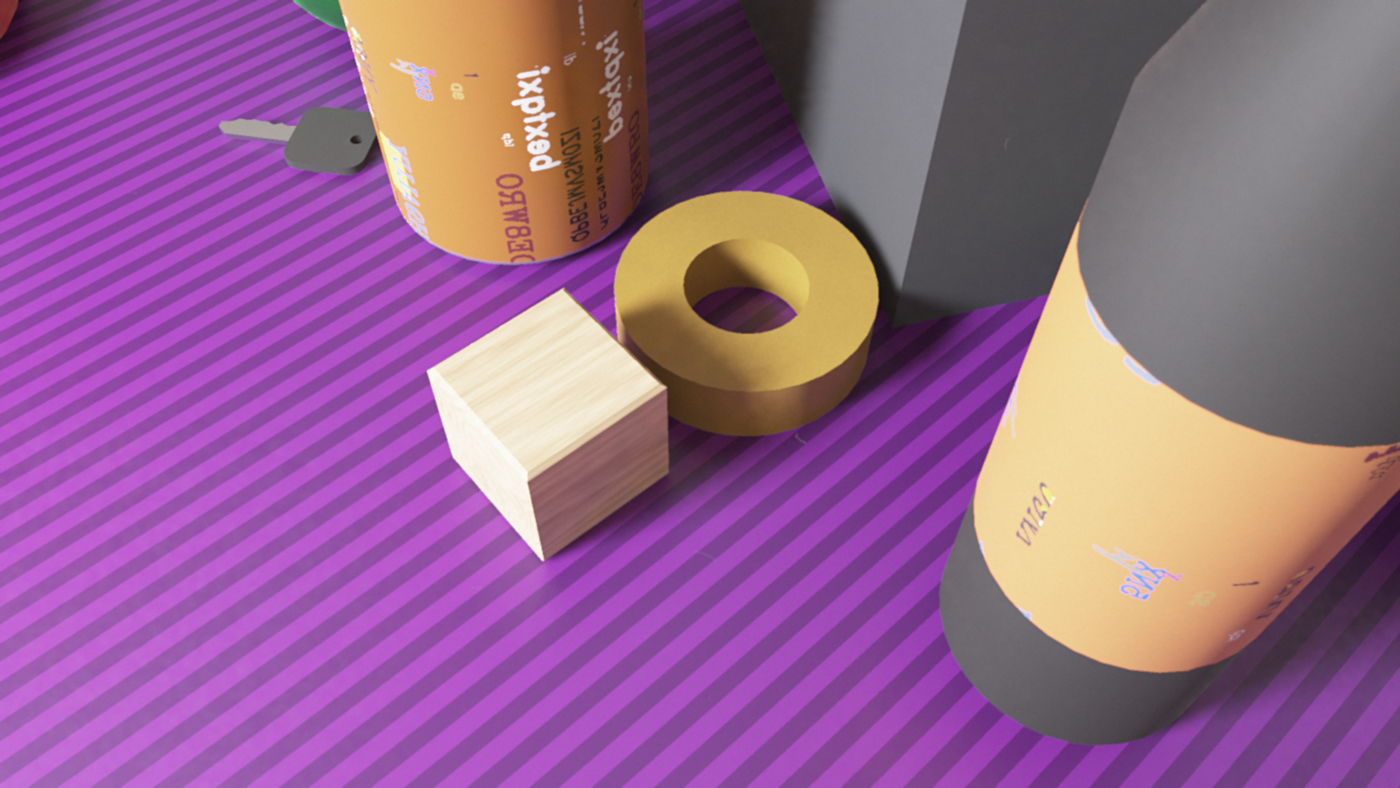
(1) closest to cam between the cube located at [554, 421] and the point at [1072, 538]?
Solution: The point at [1072, 538].
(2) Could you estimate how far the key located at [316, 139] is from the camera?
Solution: 34.8 cm.
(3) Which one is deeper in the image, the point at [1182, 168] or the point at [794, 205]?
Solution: The point at [794, 205].
